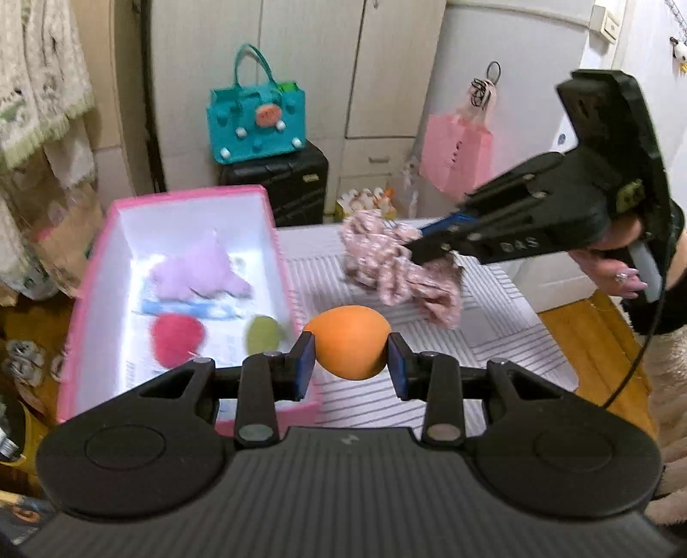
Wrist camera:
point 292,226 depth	1118 millimetres
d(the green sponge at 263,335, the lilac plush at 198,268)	116 millimetres
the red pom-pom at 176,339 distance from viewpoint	297 millimetres
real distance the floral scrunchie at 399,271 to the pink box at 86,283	291 millimetres
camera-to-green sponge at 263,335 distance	321 millimetres
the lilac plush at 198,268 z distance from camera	350 millimetres
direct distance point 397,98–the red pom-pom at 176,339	1210 millimetres
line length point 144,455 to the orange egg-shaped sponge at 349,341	115 millimetres
